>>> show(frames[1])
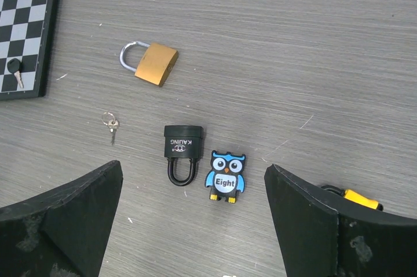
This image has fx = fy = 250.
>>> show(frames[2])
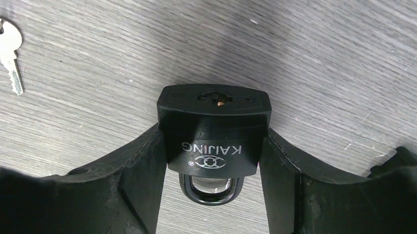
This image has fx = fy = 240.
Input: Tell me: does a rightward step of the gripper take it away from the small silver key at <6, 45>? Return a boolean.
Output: True
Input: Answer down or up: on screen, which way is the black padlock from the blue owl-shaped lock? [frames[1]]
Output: Up.
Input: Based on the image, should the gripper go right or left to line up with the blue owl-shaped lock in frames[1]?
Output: Right.
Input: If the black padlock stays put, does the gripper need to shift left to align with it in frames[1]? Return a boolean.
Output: True
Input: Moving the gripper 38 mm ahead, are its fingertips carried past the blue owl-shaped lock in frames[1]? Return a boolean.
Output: False
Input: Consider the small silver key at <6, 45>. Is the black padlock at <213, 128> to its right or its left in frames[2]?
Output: Right.
